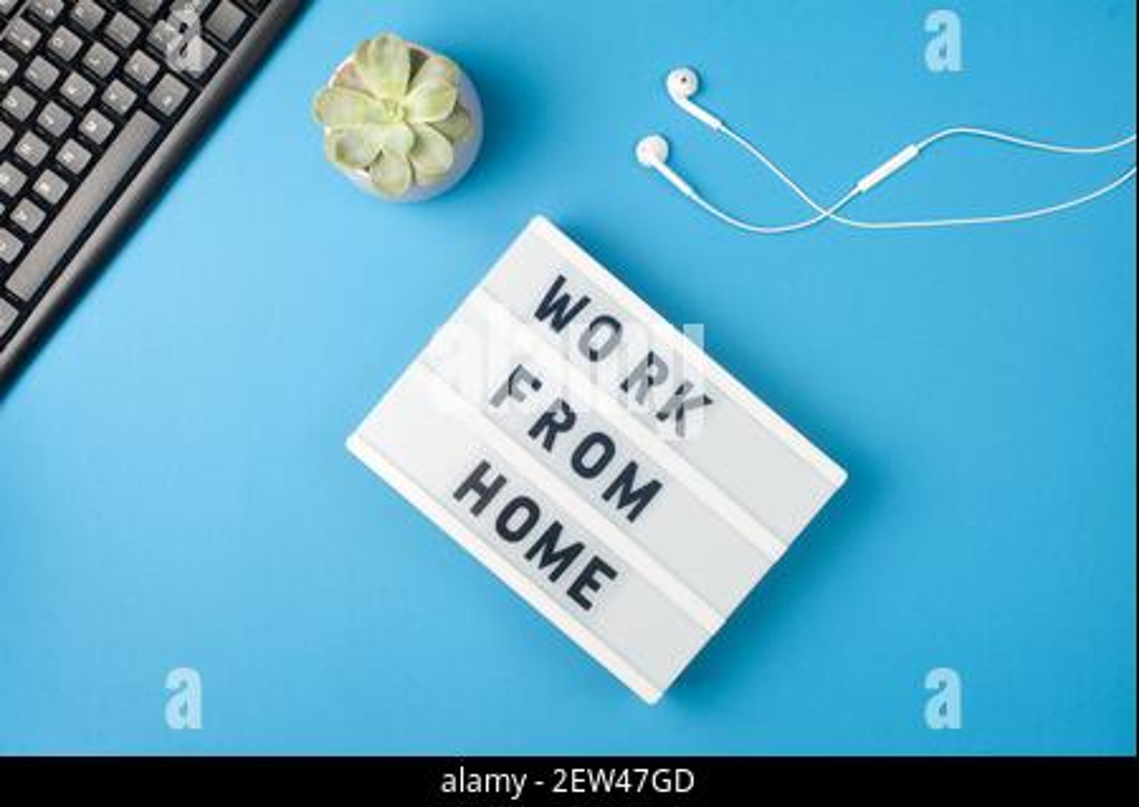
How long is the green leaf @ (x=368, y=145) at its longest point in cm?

4.2 cm.

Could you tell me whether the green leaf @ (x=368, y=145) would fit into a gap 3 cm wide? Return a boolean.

True

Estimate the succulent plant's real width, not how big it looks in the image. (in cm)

7.2 cm.

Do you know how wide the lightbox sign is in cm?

19.5 cm.

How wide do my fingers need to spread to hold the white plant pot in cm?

7.2 cm.

